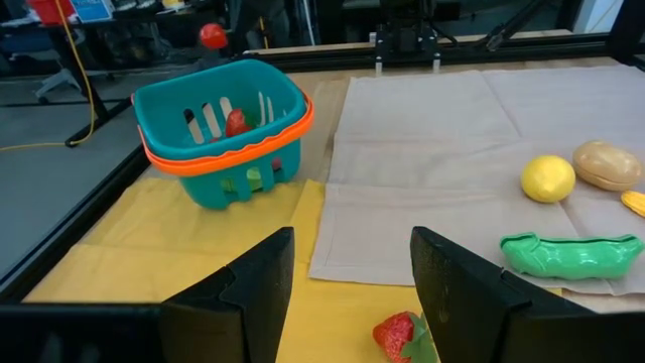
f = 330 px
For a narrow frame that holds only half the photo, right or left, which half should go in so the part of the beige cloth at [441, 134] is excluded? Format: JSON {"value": "left"}
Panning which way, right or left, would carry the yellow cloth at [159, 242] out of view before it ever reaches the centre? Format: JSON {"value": "right"}
